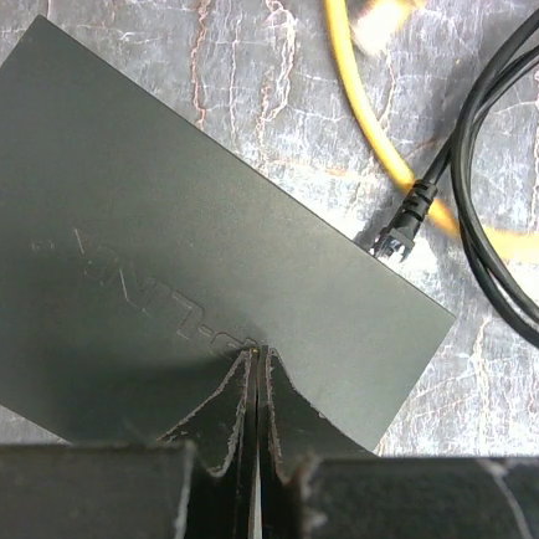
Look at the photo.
1. Compute the lateral displacement of the black plug from the center of the fingertips.
(a) left 1.9 inches (b) right 1.9 inches
(b) right 1.9 inches
2. The black plug: how far in front of the fingers, along the direction the hand points?
(a) 0.5 inches (b) 1.2 inches (c) 1.7 inches (d) 0.8 inches
(c) 1.7 inches
